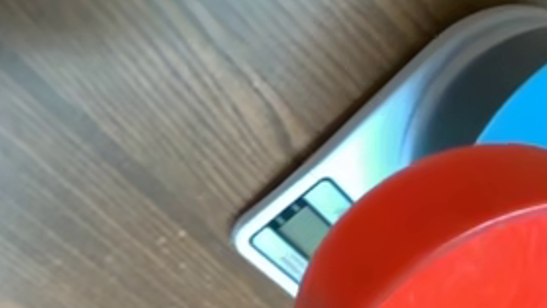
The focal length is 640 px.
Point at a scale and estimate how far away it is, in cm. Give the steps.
Position in the image: (383, 140)
Endpoints: (257, 267), (538, 8)
Span in pixels = √((538 − 257)² + (267 − 8)²) = 382 px
Actual span ≈ 20.4 cm
Depth = focal length × actual span / span in pixels = 640 × 20.4 / 382 = 34.2 cm
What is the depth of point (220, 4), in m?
0.296
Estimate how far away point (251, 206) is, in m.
0.336
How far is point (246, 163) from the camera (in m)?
0.333
